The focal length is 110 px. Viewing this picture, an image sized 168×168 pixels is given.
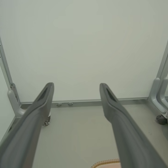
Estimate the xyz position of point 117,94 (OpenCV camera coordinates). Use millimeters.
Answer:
(229, 70, 801)

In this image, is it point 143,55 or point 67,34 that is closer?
point 67,34

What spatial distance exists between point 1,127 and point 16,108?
130 millimetres

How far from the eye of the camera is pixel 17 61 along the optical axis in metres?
0.599

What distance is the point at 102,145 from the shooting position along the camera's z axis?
0.595 metres

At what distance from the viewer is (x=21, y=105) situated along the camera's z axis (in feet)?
2.460

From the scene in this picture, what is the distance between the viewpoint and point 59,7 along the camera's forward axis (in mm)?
508

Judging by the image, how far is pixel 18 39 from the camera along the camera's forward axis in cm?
54.7

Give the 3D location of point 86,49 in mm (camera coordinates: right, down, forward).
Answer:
(13, -190, 624)

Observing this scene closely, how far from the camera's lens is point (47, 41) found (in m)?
0.573

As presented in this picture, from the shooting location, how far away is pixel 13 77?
643 mm

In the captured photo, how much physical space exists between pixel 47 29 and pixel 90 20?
0.709 feet

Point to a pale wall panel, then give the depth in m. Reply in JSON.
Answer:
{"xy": [82, 46], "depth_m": 0.615}

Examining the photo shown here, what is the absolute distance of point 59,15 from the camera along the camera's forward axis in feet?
1.724

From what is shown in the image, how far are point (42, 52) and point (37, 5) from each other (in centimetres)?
21.9

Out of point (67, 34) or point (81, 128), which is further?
point (81, 128)

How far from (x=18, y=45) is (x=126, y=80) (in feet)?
2.187

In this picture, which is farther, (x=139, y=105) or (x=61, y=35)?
(x=139, y=105)
